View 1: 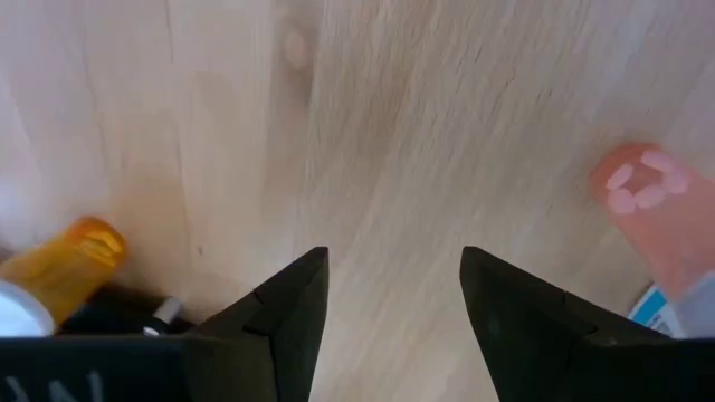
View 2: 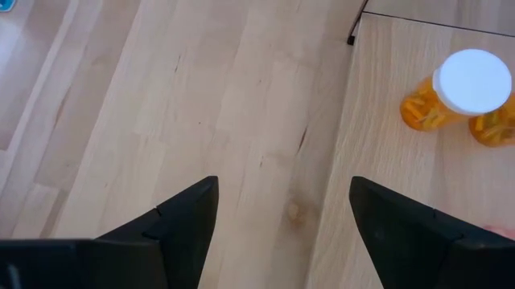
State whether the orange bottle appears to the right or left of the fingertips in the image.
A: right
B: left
A
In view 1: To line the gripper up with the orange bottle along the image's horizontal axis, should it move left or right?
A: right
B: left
B
